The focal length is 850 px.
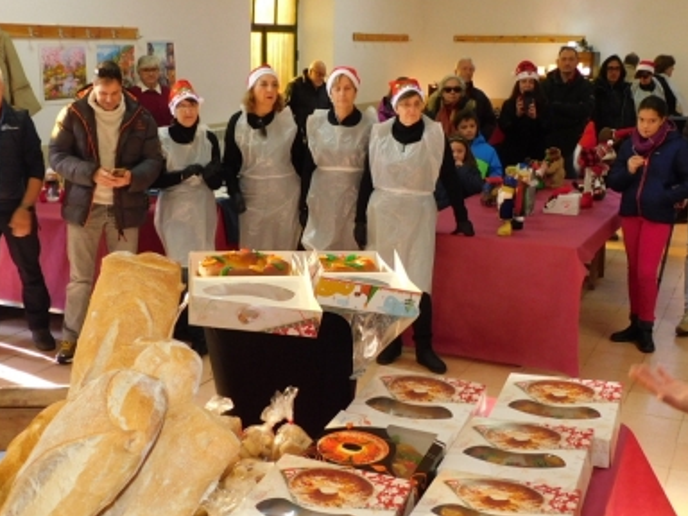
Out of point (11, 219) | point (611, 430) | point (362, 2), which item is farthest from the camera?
point (362, 2)

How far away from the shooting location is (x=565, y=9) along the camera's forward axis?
11.1 m

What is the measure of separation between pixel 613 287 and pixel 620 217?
5.09 feet

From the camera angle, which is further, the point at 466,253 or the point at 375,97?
the point at 375,97

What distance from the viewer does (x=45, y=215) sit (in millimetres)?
4801

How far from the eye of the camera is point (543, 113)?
744 cm

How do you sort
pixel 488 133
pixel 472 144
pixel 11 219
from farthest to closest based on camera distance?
pixel 488 133
pixel 472 144
pixel 11 219

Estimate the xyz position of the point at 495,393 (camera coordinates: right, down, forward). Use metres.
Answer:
(0.74, 0.66, 4.20)

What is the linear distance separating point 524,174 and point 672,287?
222 cm

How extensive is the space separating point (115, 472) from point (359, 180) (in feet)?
12.8

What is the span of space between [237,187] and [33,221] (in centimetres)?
111

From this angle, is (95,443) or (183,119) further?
(183,119)

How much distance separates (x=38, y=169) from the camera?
4418 millimetres

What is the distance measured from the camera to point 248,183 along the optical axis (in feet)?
15.6

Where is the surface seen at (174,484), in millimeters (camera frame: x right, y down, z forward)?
(-168, 225, 841)

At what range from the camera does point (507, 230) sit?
4.43 meters

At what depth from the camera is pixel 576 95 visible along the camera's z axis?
7.56 meters

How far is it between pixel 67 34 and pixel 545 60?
7.06 metres

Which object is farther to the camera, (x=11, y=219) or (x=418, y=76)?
(x=418, y=76)

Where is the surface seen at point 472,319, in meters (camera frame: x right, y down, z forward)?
(0.68, 0.33, 4.58)

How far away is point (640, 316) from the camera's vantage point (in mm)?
5057

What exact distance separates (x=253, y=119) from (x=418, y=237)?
44.6 inches

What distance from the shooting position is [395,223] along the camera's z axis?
4289 millimetres
